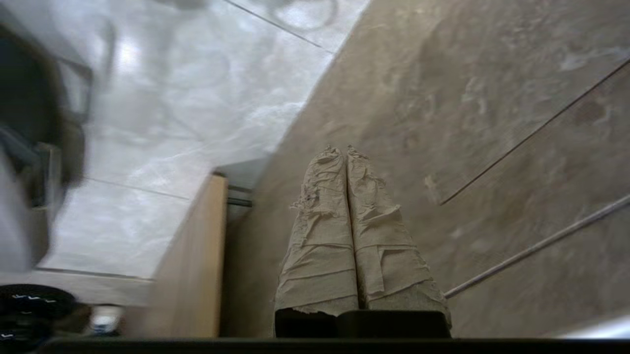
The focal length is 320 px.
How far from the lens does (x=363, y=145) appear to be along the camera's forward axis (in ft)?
1.582

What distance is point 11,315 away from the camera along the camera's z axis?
2.803 ft

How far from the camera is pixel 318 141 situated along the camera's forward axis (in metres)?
0.624

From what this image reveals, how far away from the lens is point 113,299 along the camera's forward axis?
1024mm

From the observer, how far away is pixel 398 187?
15.35 inches
